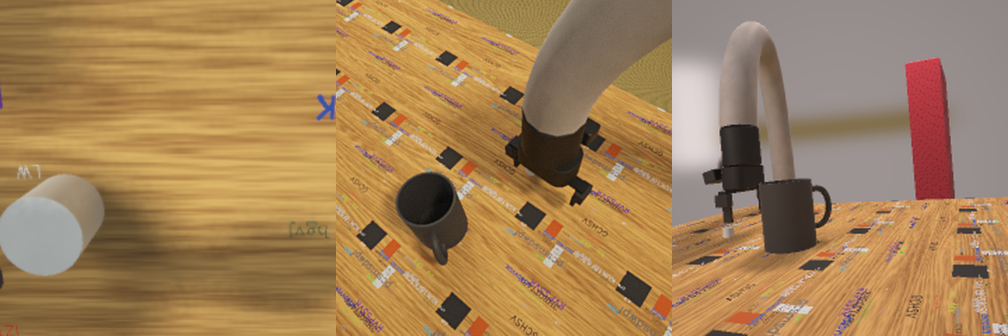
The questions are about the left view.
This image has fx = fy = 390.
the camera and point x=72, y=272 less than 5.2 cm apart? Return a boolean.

false

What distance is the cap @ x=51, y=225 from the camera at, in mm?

The cap @ x=51, y=225 sits about 93 mm away.

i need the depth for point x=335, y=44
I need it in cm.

Approximately 9.0 cm.

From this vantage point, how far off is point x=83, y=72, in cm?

The camera is 10.0 cm from point x=83, y=72.

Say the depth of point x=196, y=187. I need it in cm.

Close to 10.5 cm.

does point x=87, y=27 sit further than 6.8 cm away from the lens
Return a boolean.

true

